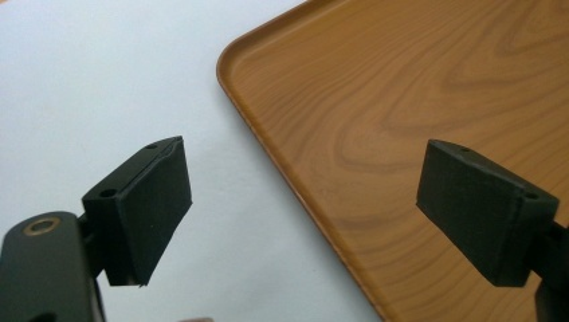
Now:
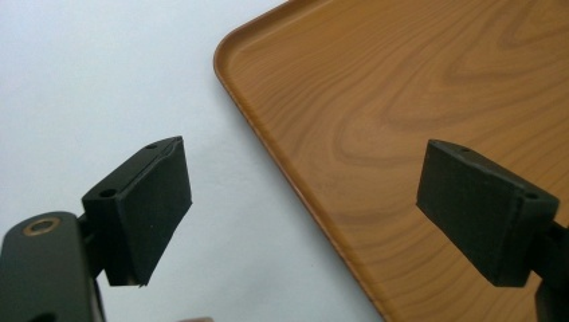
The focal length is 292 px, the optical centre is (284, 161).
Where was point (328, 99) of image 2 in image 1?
[328, 106]
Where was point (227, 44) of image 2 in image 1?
[230, 53]
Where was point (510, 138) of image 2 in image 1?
[509, 144]
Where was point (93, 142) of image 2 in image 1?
[98, 149]
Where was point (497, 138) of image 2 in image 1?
[495, 144]
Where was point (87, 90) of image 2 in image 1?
[93, 98]
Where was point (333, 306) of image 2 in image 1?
[335, 311]
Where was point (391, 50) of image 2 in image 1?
[390, 58]
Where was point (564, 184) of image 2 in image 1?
[563, 189]
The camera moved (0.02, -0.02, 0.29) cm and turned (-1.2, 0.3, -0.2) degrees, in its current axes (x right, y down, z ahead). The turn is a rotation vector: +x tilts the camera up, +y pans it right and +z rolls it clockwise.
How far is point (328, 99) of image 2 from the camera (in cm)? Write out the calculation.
In image 1: (328, 106)
Lens distortion: small
With the camera's turn undone = (328, 106) rotated by (1.2, -0.3, 0.2) degrees = (327, 100)
Shift in x = 327 - 328 = -1 px, too small to triangulate
Depth by eye ≈ 20.0 cm
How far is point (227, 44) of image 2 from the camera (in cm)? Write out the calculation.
In image 1: (230, 53)
Lens distortion: small
With the camera's turn undone = (230, 53) rotated by (1.2, -0.3, 0.2) degrees = (228, 46)
Shift in y = 46 - 44 = 2 px, too small to triangulate
Depth by eye ≈ 22.2 cm
